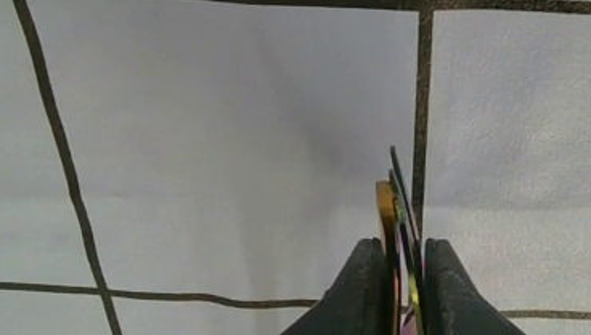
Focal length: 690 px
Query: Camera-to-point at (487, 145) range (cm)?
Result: Roughly 14.8 centimeters
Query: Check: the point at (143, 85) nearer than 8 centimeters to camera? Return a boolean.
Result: False
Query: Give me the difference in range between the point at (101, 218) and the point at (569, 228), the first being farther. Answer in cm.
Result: Roughly 2.4 centimeters
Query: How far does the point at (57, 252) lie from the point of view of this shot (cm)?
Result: Roughly 18.9 centimeters
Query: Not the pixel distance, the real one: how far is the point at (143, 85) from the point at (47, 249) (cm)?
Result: Roughly 5.9 centimeters
